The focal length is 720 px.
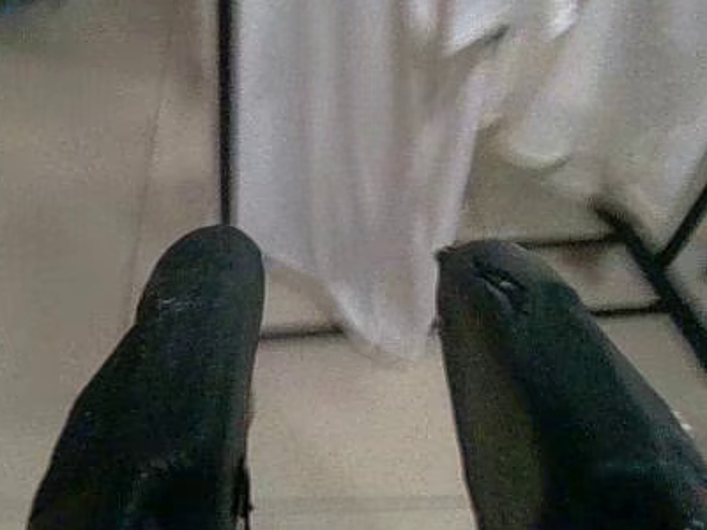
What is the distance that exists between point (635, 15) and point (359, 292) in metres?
0.460

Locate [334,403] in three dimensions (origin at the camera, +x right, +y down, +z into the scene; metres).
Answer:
(-0.025, 0.180, 0.964)

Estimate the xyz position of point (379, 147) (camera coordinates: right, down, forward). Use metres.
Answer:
(0.028, -0.128, 0.781)

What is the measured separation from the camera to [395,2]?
651 millimetres

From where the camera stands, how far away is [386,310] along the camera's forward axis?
954mm

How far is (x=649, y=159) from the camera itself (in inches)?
33.87

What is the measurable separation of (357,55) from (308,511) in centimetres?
52.2

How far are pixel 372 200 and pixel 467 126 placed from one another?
0.170 meters

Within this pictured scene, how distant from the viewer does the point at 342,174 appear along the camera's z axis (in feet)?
2.770

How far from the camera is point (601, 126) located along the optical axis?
0.866m

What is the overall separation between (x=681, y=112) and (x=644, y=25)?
10.7 centimetres

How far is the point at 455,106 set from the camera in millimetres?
697

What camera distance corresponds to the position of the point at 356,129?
785mm

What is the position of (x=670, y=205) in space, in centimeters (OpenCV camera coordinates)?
(37.5, -7.2, 88.5)

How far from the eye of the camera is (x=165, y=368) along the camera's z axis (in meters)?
0.067

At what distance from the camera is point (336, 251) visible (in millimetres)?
940

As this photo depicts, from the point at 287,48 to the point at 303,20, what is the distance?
0.043 metres

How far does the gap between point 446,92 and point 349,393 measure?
45.2cm
